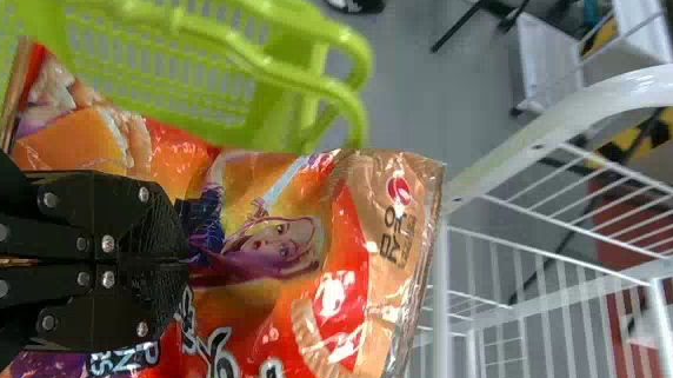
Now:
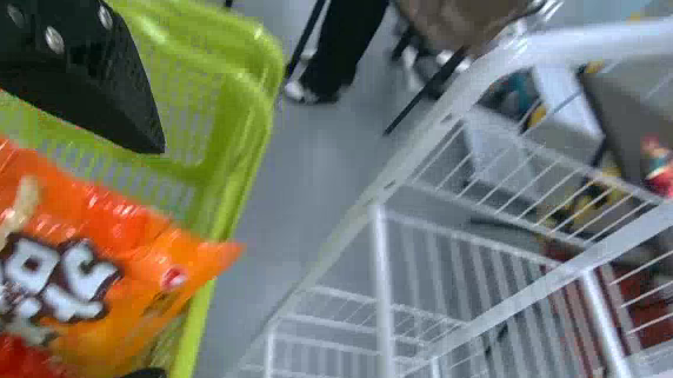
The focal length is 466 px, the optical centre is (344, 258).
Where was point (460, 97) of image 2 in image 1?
[560, 128]
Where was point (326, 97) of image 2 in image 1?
[369, 6]
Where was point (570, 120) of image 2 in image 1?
[643, 45]
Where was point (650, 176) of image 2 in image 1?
out of view
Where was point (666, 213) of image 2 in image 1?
out of view
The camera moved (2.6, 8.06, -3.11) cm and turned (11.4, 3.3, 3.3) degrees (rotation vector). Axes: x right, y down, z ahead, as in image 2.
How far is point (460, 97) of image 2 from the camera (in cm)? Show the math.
Match in image 1: (560, 128)
Lens distortion: small
With the camera's turn undone = (560, 128) rotated by (-11.4, -3.3, -3.3) degrees = (516, 215)
Disparity in y = 215 - 97 = 118 px
Pixels from centre = 215 - 258 = -43 px
Depth = (focal length * move down - pixels from centre * move ahead) / disparity = (466 * 8.06 - (-43) * (-3.11)) / 118 = (3755.96 - 133.73) / 118 = 3622.23 / 118 = 30.7 cm
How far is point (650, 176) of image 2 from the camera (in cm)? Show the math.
Match in image 1: out of view, so can't triangulate
Depth by eye: about 114.8 cm
